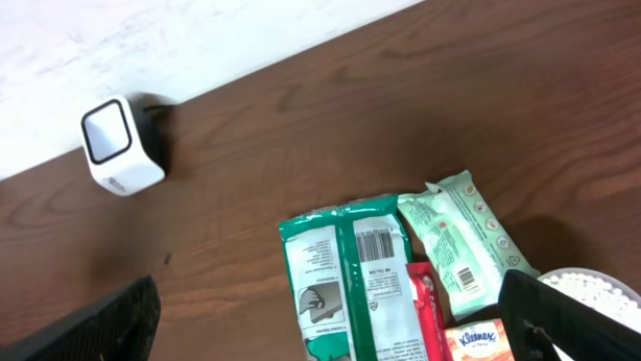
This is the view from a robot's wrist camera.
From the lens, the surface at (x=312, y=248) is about 36.6 cm away.
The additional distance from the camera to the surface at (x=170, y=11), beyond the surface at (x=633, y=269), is 14.8 cm.
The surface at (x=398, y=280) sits 34.3 cm from the camera.
